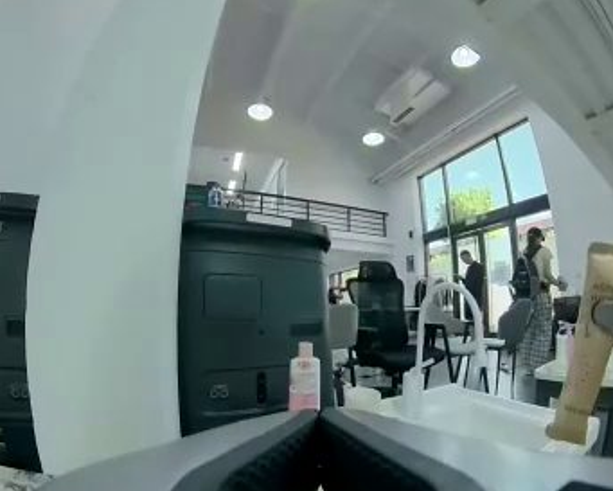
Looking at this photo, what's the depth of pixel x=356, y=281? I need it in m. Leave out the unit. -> 2.07
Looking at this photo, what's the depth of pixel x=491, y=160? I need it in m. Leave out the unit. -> 4.97
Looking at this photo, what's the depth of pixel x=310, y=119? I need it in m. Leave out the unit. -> 6.27
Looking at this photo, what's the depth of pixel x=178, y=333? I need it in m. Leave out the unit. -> 0.62
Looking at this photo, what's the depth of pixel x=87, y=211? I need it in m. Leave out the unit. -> 0.35
